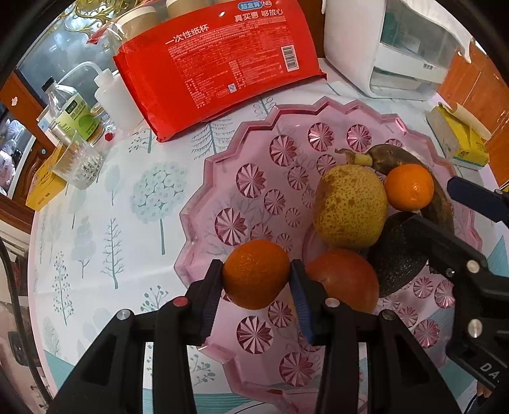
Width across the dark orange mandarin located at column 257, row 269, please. About 3.5 centimeters.
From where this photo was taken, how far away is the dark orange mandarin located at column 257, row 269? It's 10.1 centimeters away.
